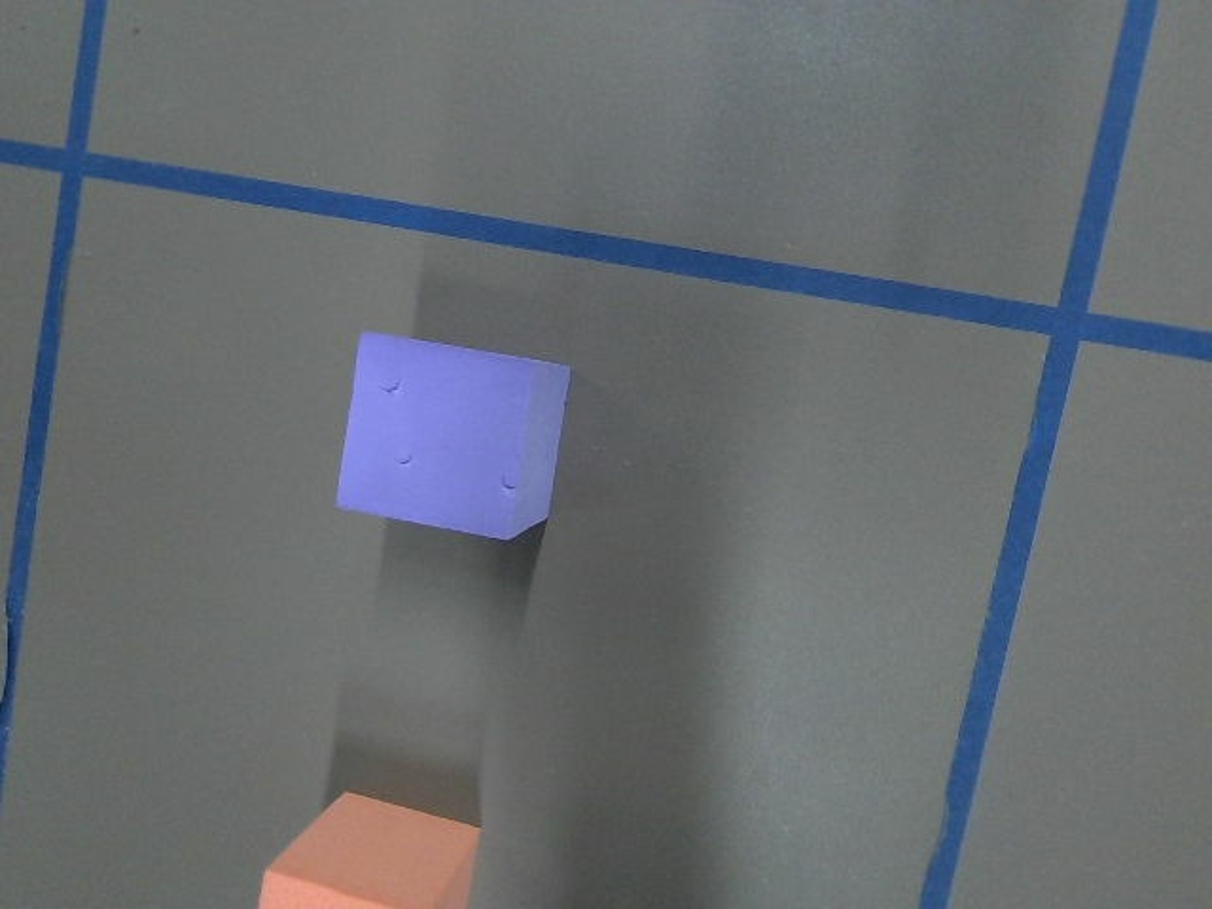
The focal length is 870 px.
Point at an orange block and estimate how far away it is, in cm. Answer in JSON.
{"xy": [372, 853], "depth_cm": 32.5}
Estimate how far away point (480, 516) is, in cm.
28.5
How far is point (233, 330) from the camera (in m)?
0.360
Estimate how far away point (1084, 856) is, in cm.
32.0
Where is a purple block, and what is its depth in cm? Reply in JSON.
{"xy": [451, 434], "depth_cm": 28.6}
